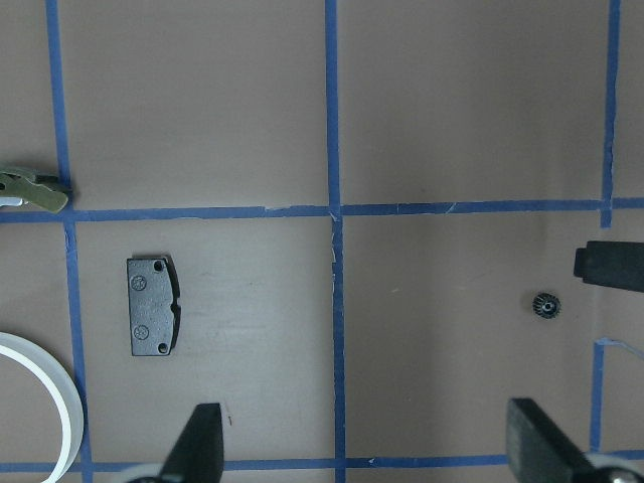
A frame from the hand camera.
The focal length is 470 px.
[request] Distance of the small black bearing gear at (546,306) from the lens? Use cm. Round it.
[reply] 42 centimeters
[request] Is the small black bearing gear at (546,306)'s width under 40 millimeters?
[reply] Yes
